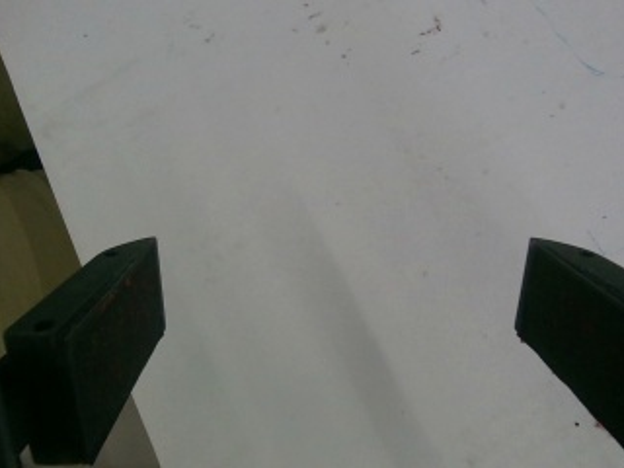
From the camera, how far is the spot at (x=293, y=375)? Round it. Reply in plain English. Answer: The spot at (x=293, y=375) appears at a camera distance of 22 cm.
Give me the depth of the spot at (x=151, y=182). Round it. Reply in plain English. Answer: The camera is separated from the spot at (x=151, y=182) by 24 cm.
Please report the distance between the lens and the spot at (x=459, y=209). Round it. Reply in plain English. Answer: The spot at (x=459, y=209) appears at a camera distance of 23 cm.
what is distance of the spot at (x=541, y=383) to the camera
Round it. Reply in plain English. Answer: The spot at (x=541, y=383) sits 21 cm from the camera.
